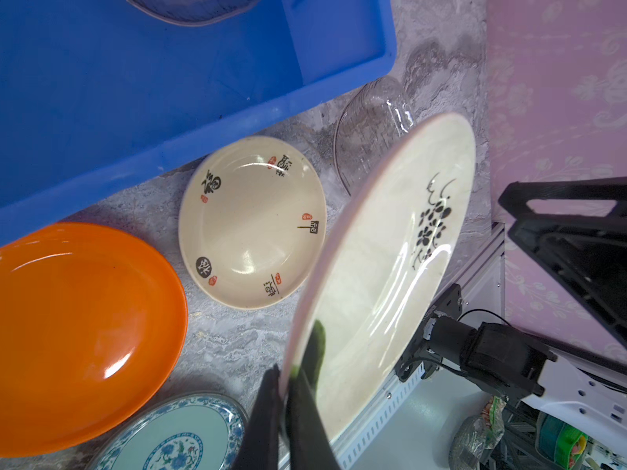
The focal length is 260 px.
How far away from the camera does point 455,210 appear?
0.17 m

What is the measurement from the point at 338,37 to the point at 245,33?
7.9cm

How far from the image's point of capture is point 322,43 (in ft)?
0.74

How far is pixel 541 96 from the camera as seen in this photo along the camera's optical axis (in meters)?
0.51

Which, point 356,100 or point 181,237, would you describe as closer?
point 181,237

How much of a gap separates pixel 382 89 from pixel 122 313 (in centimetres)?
35.5

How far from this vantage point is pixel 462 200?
16.2cm

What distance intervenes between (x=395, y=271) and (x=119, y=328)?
0.674ft

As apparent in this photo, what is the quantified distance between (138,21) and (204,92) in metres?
0.06

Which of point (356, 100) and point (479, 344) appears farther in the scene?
point (479, 344)

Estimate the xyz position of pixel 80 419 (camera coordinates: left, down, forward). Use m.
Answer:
(0.170, 0.125, 0.176)

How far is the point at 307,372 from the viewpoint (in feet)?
0.32

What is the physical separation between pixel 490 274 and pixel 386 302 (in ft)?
1.97

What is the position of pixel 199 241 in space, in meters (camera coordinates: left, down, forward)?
(0.099, 0.005, 0.218)

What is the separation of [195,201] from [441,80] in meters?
0.40

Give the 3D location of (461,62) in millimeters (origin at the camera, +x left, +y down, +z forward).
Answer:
(-229, -253, 436)

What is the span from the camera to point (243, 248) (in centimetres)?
25.0

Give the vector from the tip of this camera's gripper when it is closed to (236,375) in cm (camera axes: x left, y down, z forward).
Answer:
(7.0, 8.7, 17.7)

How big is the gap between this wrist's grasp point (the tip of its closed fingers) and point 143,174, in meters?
0.10

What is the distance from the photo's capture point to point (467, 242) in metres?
0.55

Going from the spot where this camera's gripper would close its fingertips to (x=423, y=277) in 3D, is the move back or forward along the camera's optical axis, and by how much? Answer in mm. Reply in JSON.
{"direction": "forward", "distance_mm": 87}

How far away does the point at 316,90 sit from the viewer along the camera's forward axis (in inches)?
6.34

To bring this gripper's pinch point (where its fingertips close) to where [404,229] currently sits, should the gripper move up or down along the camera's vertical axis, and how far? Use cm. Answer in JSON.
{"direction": "up", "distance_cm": 5.2}

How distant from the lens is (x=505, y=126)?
0.56 metres

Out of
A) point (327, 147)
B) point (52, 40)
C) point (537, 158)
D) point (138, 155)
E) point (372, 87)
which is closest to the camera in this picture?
point (138, 155)

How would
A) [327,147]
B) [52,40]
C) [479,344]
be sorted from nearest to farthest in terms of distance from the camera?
[52,40] < [327,147] < [479,344]

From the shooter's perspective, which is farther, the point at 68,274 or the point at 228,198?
the point at 228,198
